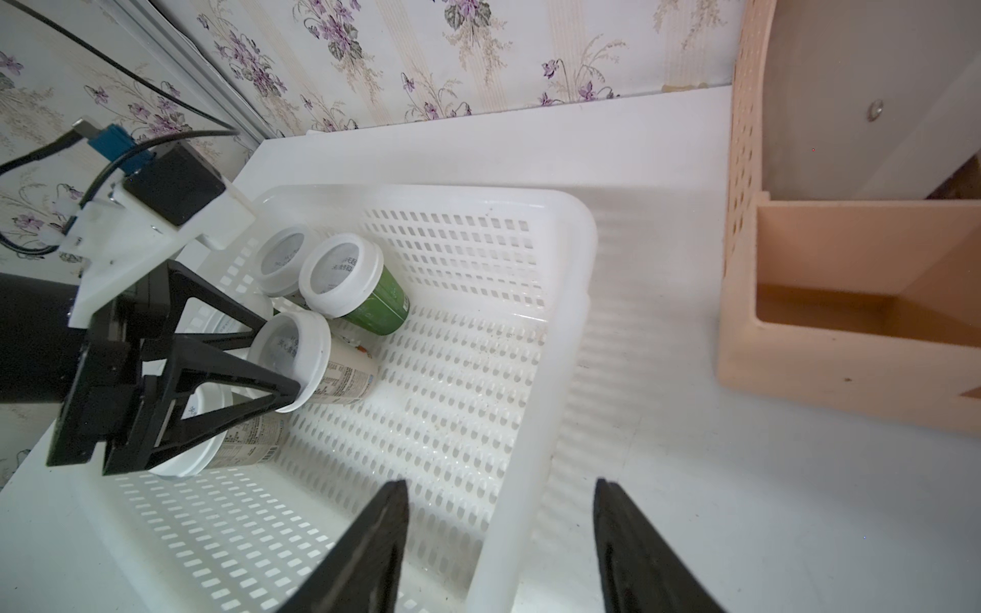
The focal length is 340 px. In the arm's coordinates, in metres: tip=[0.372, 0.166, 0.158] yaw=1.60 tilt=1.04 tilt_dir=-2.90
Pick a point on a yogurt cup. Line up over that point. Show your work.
Yogurt cup: pixel (294, 348)
Where the gripper would land: (539, 509)
Offset right in the image ≈ -0.191 m
Offset up in the image ≈ 0.102 m
Image right, in the arm's axes = (cos(yaw), sin(yaw)) = (cos(1.60), sin(1.60)) = (-0.029, 1.000)
Image up, in the arm's axes = (-sin(yaw), cos(yaw)) = (-1.000, -0.029)
Move = offset right × image right + offset up × image up = -0.191 × (-0.029, 1.000) + 0.102 × (-1.000, -0.029) = (-0.096, -0.194) m
New position = tip + move = (0.372, 0.166) + (-0.096, -0.194) = (0.276, -0.028) m
Length of the move = √((-0.096)² + (-0.194)²) = 0.216 m
Already lined up (within 0.02 m)? 0.216 ≥ 0.02, so no
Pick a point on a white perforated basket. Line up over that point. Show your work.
White perforated basket: pixel (216, 541)
Where the gripper would land: (539, 509)
Offset right in the image ≈ -0.214 m
Offset up in the image ≈ -0.016 m
Image right, in the arm's axes = (cos(yaw), sin(yaw)) = (cos(1.60), sin(1.60)) = (-0.029, 1.000)
Image up, in the arm's axes = (-sin(yaw), cos(yaw)) = (-1.000, -0.029)
Move = offset right × image right + offset up × image up = -0.214 × (-0.029, 1.000) + (-0.016) × (-1.000, -0.029) = (0.022, -0.214) m
New position = tip + move = (0.372, 0.166) + (0.022, -0.214) = (0.394, -0.048) m
Length of the move = √(0.022² + (-0.214)²) = 0.215 m
Already lined up (within 0.02 m)? 0.215 ≥ 0.02, so no
